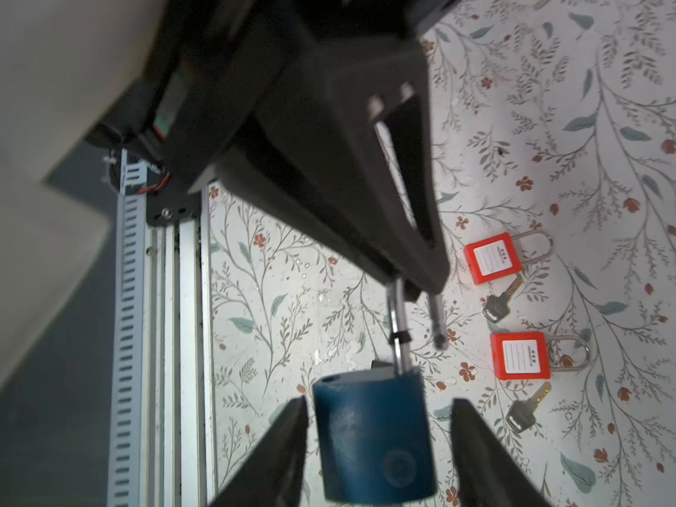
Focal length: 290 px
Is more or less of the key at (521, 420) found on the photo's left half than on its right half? less
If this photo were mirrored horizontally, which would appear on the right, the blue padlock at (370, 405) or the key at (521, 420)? the blue padlock
